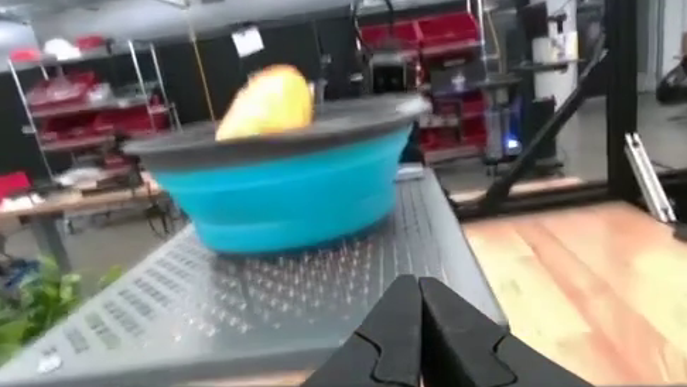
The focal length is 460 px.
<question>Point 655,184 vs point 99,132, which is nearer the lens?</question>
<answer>The nearer one is point 655,184.</answer>
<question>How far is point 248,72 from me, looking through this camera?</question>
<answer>Around 5.13m.</answer>
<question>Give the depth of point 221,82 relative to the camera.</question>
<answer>It's about 5.15m away.</answer>
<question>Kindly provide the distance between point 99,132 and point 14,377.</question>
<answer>Close to 5.52m.</answer>
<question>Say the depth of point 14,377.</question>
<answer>Point 14,377 sits about 0.20m away.</answer>
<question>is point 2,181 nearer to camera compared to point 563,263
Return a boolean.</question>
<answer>False</answer>
